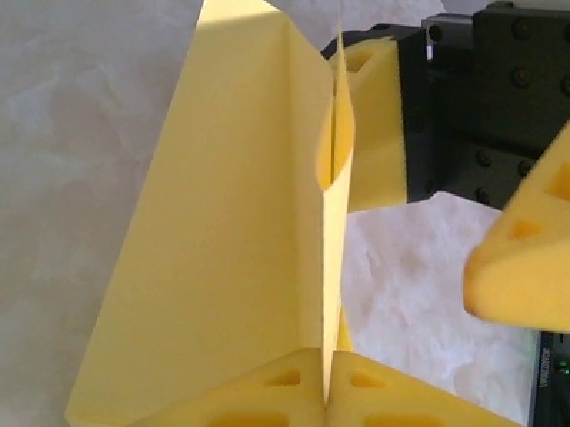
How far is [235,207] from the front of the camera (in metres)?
0.143

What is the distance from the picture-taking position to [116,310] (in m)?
0.138

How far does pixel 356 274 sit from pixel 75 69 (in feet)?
0.505

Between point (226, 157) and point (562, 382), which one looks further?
point (562, 382)

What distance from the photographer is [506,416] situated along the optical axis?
35.1cm

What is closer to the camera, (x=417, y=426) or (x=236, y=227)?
(x=417, y=426)

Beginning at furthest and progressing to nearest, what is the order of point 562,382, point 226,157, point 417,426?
point 562,382, point 226,157, point 417,426

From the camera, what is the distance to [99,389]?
0.135m

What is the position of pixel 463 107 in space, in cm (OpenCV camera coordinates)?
(6.0, -3.5, 18.3)

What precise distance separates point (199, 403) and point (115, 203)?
11.1cm

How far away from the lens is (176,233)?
5.58 inches

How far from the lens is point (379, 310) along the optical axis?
27.3 centimetres

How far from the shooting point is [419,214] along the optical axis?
345 mm

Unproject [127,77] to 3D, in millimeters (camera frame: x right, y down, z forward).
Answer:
(-54, -47, 195)

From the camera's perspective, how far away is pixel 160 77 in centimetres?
20.7

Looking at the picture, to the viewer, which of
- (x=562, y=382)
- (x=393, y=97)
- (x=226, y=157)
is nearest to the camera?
(x=226, y=157)

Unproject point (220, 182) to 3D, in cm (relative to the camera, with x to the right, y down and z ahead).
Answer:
(-1.6, -0.8, 14.7)

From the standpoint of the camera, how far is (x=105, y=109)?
18.3cm

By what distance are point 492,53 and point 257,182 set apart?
0.269ft

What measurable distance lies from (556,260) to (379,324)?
173mm

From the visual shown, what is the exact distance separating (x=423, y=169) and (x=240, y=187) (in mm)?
79

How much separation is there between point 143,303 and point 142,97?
3.43 inches

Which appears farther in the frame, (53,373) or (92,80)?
(92,80)
